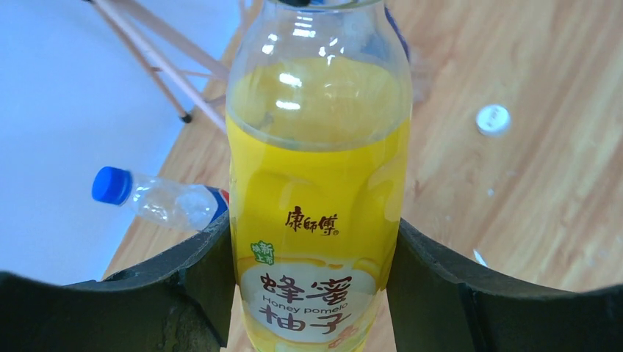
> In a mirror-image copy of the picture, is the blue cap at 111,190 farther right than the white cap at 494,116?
Yes.
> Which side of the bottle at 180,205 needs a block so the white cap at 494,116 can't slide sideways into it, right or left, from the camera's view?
Right.
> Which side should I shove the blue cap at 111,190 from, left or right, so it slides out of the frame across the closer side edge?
Right.
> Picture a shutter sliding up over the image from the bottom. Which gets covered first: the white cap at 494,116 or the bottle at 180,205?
The bottle.
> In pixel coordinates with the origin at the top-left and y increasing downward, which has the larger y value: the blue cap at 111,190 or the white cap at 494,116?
The blue cap.
